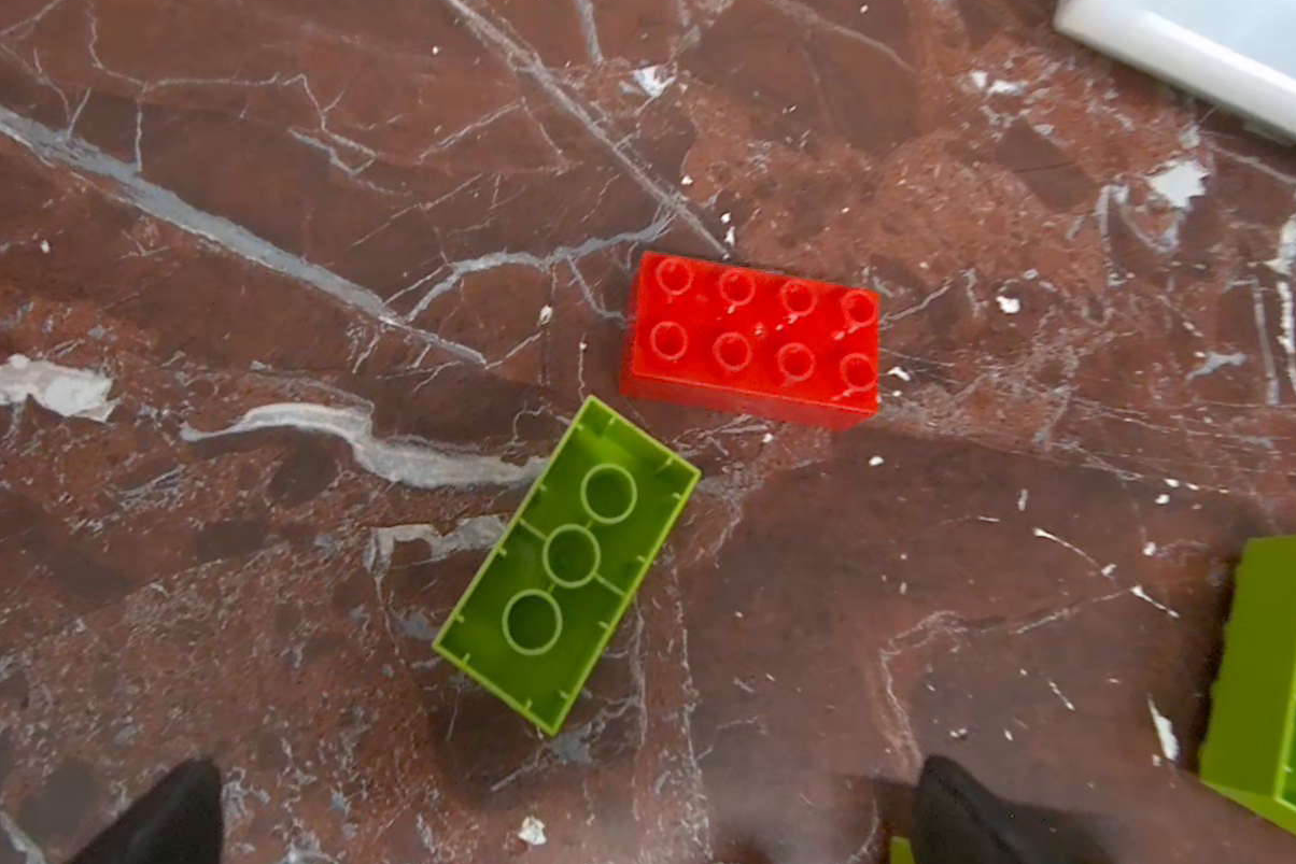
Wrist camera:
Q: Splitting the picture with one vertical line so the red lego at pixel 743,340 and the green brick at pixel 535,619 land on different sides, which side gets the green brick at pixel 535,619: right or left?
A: left
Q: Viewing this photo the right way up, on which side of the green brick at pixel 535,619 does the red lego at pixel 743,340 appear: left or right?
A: right
